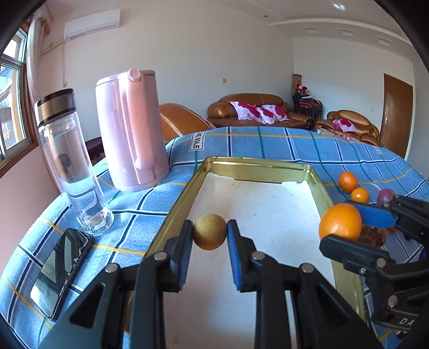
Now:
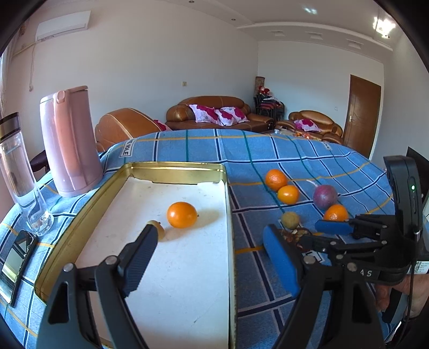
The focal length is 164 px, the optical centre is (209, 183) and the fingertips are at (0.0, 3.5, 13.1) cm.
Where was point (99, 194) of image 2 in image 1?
[187, 188]
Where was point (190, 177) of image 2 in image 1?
[275, 175]
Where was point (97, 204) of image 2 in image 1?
[185, 200]
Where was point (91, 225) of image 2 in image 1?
[178, 224]
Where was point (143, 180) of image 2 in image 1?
[224, 176]
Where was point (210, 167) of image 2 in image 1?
[296, 166]
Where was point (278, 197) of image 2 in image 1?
[351, 199]
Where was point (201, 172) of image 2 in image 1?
[286, 171]
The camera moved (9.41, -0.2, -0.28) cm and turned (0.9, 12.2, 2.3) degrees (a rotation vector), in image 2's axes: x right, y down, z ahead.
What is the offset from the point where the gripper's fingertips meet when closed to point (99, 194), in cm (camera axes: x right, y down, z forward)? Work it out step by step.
Same point in image 1: (187, 188)
Lens distortion: too large to triangulate
Estimated depth ≈ 21.0 cm
Right of the camera ≈ -16.9 cm
Down from the camera ≈ 1.6 cm
Offset = (right, down, depth) - fingertips = (-16.9, 1.6, 21.0) - (0.0, 3.5, 13.1) = (-16.9, -1.9, 7.9) cm
Between the fingers? no
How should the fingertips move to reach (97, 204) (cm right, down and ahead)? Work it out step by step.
Same point in image 1: (185, 200)
Lens distortion: too large to triangulate
Estimated depth ≈ 20.5 cm
Right of the camera ≈ -17.0 cm
Down from the camera ≈ 3.1 cm
Offset = (right, down, depth) - fingertips = (-17.0, 3.1, 20.5) - (0.0, 3.5, 13.1) = (-17.0, -0.4, 7.4) cm
Between the fingers? no
